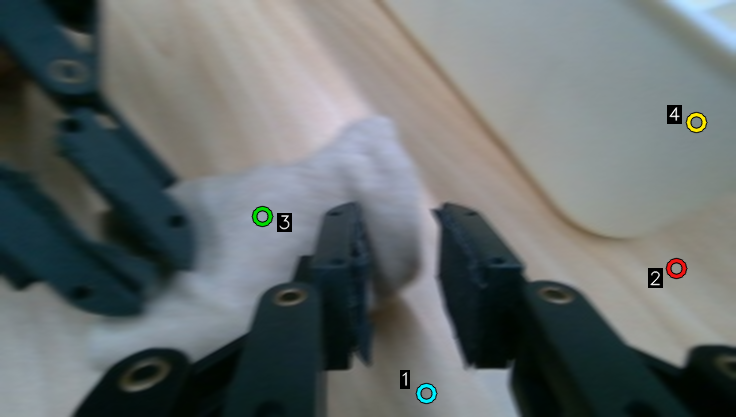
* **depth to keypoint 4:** 3.6 inches
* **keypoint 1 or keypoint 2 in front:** keypoint 1
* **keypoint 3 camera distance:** 3.7 inches
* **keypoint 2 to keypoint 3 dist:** 6.0 inches
